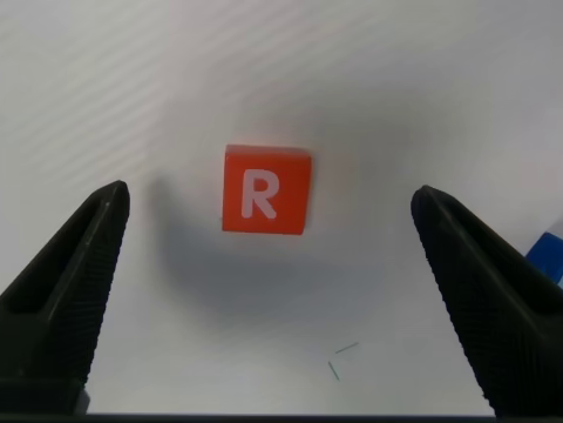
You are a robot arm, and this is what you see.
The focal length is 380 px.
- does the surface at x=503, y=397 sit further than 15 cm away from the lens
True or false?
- False.
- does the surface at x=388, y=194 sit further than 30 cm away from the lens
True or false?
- False.
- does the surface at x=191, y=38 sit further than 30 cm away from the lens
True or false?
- False.
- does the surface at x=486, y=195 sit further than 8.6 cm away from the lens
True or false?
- True.
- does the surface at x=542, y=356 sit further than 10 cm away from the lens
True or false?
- False.
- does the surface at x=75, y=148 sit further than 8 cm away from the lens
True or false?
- True.
